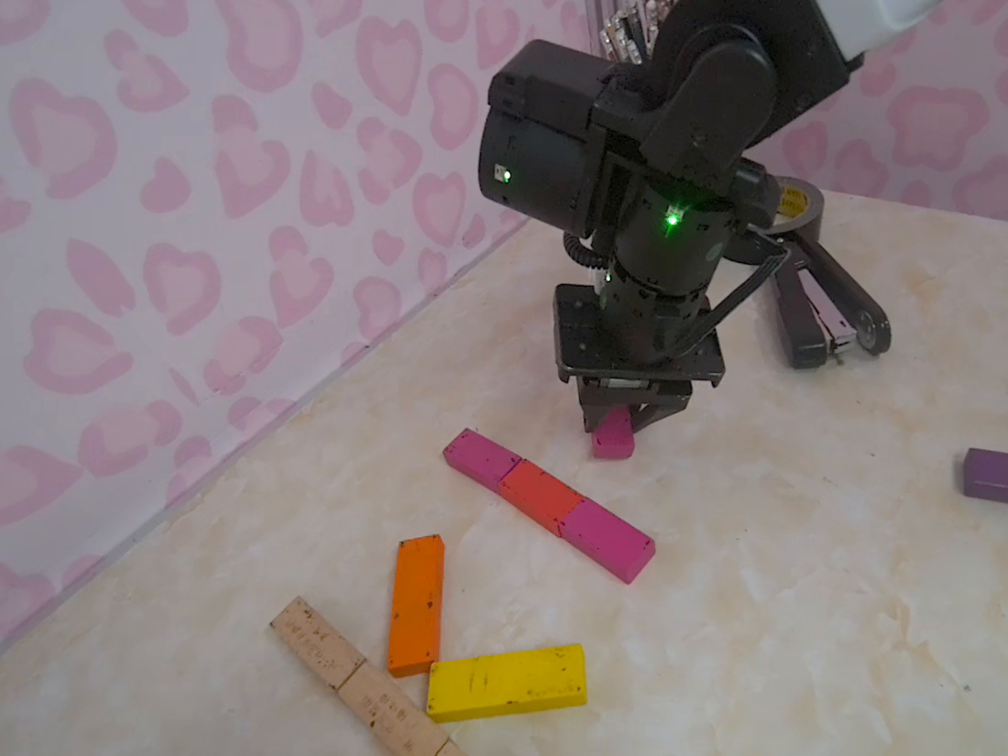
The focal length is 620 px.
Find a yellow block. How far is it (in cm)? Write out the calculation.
Position in the image: (519, 681)
Edges: (428, 693), (585, 674)
Span in the image = sqrt((585 - 428)^2 + (693 - 674)^2) = 158 px
True span: about 9.1 cm
Depth = focal length * true span / span in the image = 620 * 9.1 / 158 = 35.7 cm
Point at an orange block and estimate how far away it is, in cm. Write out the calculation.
Position in the image: (414, 639)
Edges: (412, 674), (419, 538)
Span in the image = sqrt((419 - 412)^2 + (674 - 538)^2) = 136 px
True span: about 8.7 cm
Depth = focal length * true span / span in the image = 620 * 8.7 / 136 = 39.7 cm
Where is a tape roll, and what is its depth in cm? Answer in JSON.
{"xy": [799, 196], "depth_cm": 59.2}
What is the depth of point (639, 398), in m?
0.359
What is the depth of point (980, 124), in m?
0.583
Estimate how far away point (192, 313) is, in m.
0.503
